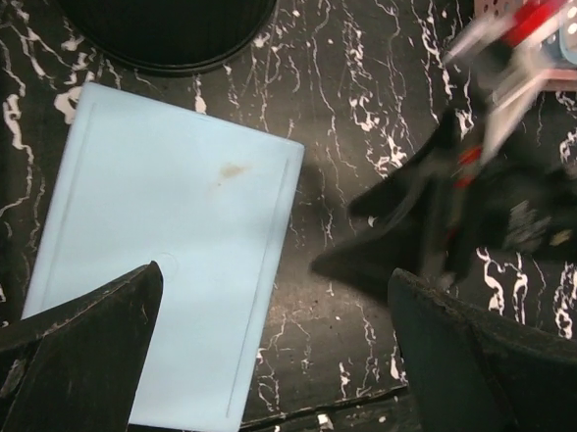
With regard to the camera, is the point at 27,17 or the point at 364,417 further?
the point at 364,417

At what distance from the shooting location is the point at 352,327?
0.443 metres

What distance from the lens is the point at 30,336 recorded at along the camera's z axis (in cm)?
7.4

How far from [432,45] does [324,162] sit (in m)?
0.201

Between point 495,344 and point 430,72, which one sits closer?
point 495,344

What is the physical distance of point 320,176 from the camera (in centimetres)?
43.6

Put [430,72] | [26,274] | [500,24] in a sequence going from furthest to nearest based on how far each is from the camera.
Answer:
[430,72], [26,274], [500,24]

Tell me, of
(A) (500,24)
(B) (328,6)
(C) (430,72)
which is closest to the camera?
(A) (500,24)

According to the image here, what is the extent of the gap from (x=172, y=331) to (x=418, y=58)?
0.411 m

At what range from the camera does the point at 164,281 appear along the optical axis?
1.022 feet

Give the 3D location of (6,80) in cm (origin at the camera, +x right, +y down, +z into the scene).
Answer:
(-27.1, -13.0, 36.1)

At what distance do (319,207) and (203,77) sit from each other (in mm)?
187

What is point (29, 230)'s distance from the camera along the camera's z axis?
0.364 m

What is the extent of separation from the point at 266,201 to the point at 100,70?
0.725 ft

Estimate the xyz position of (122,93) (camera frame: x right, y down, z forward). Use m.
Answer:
(-0.135, -0.099, 0.308)

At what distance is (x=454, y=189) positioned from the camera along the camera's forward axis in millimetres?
215

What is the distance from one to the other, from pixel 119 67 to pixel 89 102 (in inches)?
4.13

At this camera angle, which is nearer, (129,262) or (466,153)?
(466,153)

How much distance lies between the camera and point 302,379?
16.84 inches

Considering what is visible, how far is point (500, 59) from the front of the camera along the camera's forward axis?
19.8 centimetres

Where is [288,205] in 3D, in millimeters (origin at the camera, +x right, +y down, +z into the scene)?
(0, -9, 343)

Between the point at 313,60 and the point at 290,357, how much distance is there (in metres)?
0.334

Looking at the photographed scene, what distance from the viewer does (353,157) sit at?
0.446 meters
